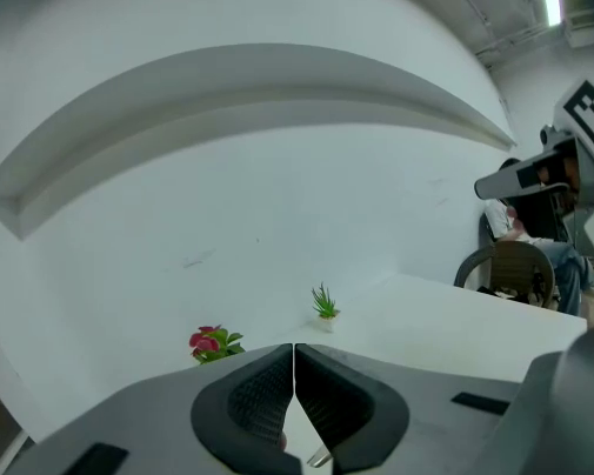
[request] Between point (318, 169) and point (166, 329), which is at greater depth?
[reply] That's point (318, 169).
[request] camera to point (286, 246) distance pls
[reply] 48.9 centimetres.
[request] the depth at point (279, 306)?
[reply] Around 47.9 centimetres.
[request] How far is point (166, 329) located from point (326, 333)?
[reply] The distance is about 43.8 centimetres.
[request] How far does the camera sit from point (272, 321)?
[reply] 47.1 centimetres, roughly.
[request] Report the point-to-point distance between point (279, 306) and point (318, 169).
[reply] They're about 42.1 centimetres apart.
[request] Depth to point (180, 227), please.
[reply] Roughly 39.8 centimetres.
